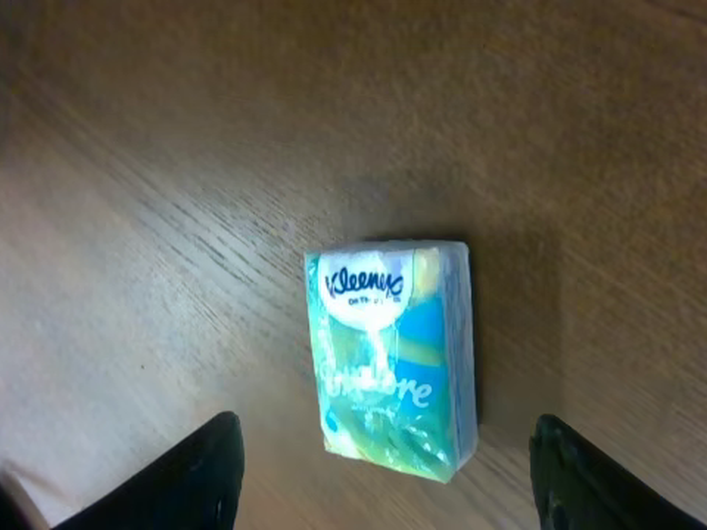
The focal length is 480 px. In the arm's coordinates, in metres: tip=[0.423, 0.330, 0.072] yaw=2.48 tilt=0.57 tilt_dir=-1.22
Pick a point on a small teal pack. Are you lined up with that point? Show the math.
Small teal pack: pixel (386, 287)
Spot straight below the gripper: (494, 338)
Error right in the picture ~ -0.025 m
Error up in the picture ~ 0.020 m
Picture right, in the arm's axes = (cos(yaw), sin(yaw)) = (cos(2.48), sin(2.48)) = (-0.789, 0.614)
Picture up, in the arm's axes = (-sin(yaw), cos(yaw)) = (-0.614, -0.789)
Move = error right * picture right + error up * picture up = -0.025 * (-0.789, 0.614) + 0.020 * (-0.614, -0.789) = (0.007, -0.031) m
Target = tip + move = (0.423, 0.330) + (0.007, -0.031) = (0.430, 0.299) m
Length of the move = sqrt(0.007**2 + (-0.031)**2) = 0.032 m
Lined up (within 0.02 m)? 0.032 >= 0.02, so no
